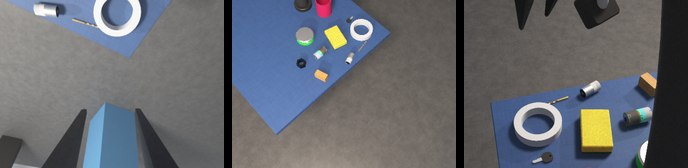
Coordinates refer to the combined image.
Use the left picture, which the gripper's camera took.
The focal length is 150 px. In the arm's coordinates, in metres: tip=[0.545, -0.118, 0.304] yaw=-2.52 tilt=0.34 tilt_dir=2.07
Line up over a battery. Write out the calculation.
Battery: pixel (46, 10)
Where the gripper would land: (116, 7)
Offset right in the image: about -0.160 m
Offset up in the image: about 0.005 m (measured in the arm's xy plane; from this camera angle, the point appears below the landing spot)
Image right, in the arm's axes = (cos(yaw), sin(yaw)) = (cos(-2.52), sin(-2.52)) = (-0.813, -0.582)
Image up, in the arm's axes = (-sin(yaw), cos(yaw)) = (0.582, -0.813)
Move = offset right * image right + offset up * image up = -0.160 * (-0.813, -0.582) + 0.005 * (0.582, -0.813) = (0.133, 0.089) m
Target = tip + move = (0.545, -0.118) + (0.133, 0.089) = (0.678, -0.029) m
Distance to move = sqrt(0.133^2 + 0.089^2) = 0.160 m
Lined up before the move (within 0.02 m)? 0.160 >= 0.02, so no
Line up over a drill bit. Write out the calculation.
Drill bit: pixel (84, 22)
Where the gripper would land: (116, 7)
Offset right in the image: about -0.082 m
Offset up in the image: about -0.034 m
Image right, in the arm's axes = (cos(yaw), sin(yaw)) = (cos(-2.52), sin(-2.52)) = (-0.813, -0.582)
Image up, in the arm's axes = (-sin(yaw), cos(yaw)) = (0.582, -0.813)
Move = offset right * image right + offset up * image up = -0.082 * (-0.813, -0.582) + (-0.034) * (0.582, -0.813) = (0.047, 0.075) m
Target = tip + move = (0.545, -0.118) + (0.047, 0.075) = (0.592, -0.043) m
Distance to move = sqrt(0.047^2 + 0.075^2) = 0.089 m
Lined up before the move (within 0.02 m)? 0.089 >= 0.02, so no
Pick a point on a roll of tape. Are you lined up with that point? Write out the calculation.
Roll of tape: pixel (117, 29)
Where the gripper would land: (116, 7)
Offset right in the image: about 0.002 m
Offset up in the image: about -0.045 m
Image right, in the arm's axes = (cos(yaw), sin(yaw)) = (cos(-2.52), sin(-2.52)) = (-0.813, -0.582)
Image up, in the arm's axes = (-sin(yaw), cos(yaw)) = (0.582, -0.813)
Move = offset right * image right + offset up * image up = 0.002 * (-0.813, -0.582) + (-0.045) * (0.582, -0.813) = (-0.028, 0.035) m
Target = tip + move = (0.545, -0.118) + (-0.028, 0.035) = (0.517, -0.083) m
Distance to move = sqrt((-0.028)^2 + 0.035^2) = 0.045 m
Lined up (within 0.02 m)? 0.045 >= 0.02, so no
